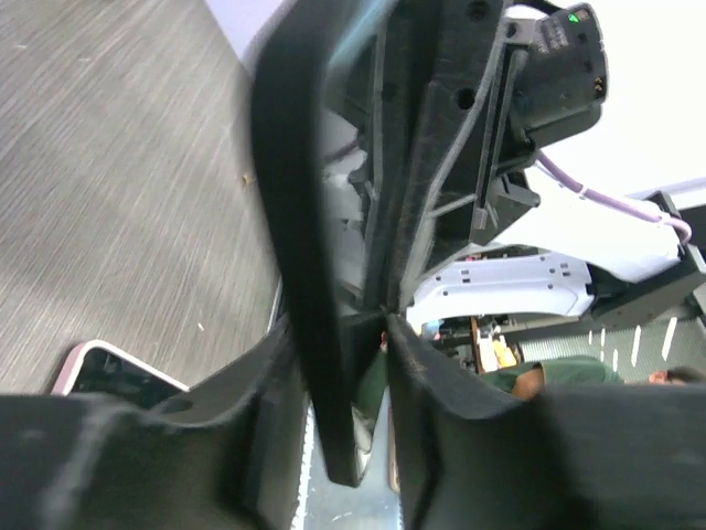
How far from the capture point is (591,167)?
71.5 centimetres

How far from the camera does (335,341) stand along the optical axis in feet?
0.33

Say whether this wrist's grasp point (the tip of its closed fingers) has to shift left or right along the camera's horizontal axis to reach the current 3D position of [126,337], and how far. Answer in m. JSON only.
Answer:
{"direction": "left", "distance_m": 0.157}

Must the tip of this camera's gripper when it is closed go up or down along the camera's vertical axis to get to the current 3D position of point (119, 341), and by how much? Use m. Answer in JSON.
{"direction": "down", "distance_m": 0.033}

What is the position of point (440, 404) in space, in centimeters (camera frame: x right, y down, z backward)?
(1.4, 2.2, -7.0)

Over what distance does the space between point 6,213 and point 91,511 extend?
11.23 inches

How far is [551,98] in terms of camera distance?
0.23 metres

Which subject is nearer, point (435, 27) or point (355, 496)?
point (435, 27)

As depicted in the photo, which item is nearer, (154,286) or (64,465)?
(64,465)

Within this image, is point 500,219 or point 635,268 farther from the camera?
point 635,268

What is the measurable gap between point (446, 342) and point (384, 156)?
11.510 ft

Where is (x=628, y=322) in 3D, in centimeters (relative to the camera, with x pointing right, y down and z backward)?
(28.5, 5.8, -44.5)

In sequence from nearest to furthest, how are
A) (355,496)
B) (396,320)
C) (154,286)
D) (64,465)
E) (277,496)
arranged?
(64,465)
(277,496)
(396,320)
(154,286)
(355,496)

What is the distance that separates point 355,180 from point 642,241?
0.33 m

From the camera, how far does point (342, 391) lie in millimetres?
110

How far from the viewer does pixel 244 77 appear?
22.07 inches

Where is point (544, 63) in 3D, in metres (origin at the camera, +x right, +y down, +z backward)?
(0.098, -0.105, -0.221)

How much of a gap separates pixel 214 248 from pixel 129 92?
0.499 ft

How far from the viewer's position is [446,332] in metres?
3.56

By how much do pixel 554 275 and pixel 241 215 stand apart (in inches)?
13.38

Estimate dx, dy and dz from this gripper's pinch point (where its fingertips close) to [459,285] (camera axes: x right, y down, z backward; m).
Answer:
(0.114, 0.001, -0.307)

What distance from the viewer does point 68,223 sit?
28.0 cm

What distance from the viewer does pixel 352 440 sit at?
0.12 meters

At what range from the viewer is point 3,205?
24.4cm

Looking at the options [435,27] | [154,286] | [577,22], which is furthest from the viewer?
[154,286]

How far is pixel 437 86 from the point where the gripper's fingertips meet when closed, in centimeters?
9.0

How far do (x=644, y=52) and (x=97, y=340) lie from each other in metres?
0.69
